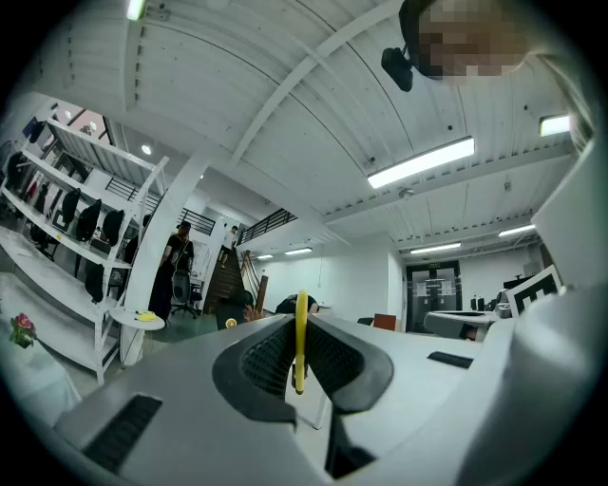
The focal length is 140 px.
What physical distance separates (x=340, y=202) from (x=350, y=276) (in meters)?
1.845

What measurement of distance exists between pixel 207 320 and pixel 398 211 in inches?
171.54

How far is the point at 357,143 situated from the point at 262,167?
4.498 feet

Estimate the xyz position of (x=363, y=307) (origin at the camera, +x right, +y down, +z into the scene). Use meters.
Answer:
(1.360, 1.393, 2.856)

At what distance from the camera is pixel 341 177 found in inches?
77.12

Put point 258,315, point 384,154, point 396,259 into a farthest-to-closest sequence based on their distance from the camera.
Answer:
point 396,259 > point 384,154 > point 258,315

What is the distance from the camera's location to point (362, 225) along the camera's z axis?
3050 millimetres

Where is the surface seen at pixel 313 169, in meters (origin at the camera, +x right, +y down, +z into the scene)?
(0.169, -1.059, 1.909)

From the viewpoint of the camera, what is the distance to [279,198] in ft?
7.662

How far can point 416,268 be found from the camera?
4.332m

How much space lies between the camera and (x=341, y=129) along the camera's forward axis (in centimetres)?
128.8

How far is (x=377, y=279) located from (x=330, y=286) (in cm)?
125.2

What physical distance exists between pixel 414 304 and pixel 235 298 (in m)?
5.546

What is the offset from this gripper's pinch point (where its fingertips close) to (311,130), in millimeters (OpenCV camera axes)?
(104, -1326, 1258)

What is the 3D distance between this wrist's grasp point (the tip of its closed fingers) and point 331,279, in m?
3.801

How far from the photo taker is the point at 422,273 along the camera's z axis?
13.560 feet

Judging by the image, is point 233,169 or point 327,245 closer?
point 233,169

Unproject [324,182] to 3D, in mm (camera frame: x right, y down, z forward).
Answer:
(360, -946, 2111)

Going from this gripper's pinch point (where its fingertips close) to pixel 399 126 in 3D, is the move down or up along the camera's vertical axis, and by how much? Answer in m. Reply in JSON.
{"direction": "up", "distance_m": 1.263}

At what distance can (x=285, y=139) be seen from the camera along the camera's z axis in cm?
151.6

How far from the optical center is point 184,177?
132.5 centimetres

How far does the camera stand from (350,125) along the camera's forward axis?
1.226 meters

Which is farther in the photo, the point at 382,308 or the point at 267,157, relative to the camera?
the point at 382,308

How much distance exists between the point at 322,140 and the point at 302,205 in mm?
1266

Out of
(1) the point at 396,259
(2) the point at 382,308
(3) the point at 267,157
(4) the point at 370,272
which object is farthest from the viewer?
(1) the point at 396,259

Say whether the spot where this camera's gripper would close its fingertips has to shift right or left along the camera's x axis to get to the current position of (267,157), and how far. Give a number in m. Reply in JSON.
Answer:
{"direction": "left", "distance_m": 0.480}
